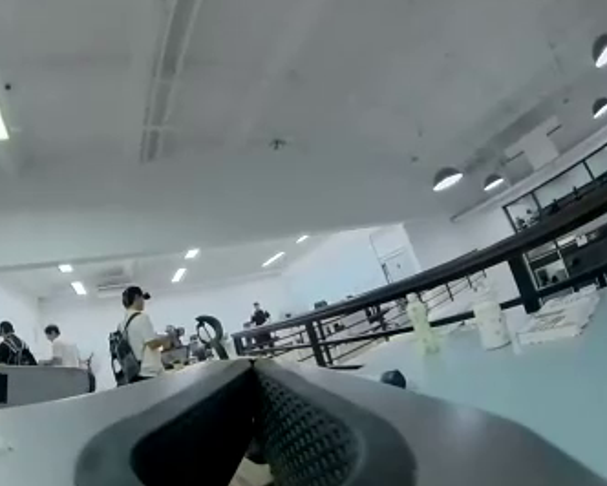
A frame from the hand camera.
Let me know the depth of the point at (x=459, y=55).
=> 338.9 cm
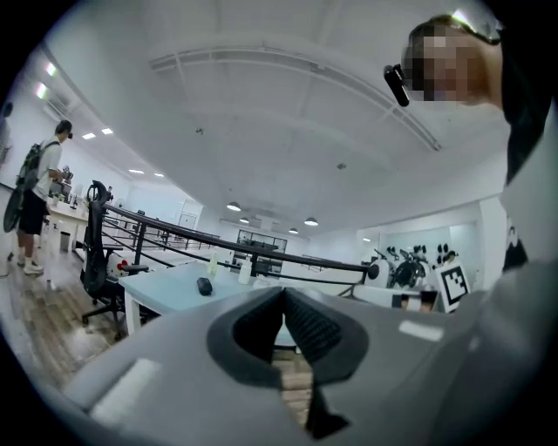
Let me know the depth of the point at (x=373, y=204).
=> 362.0 cm
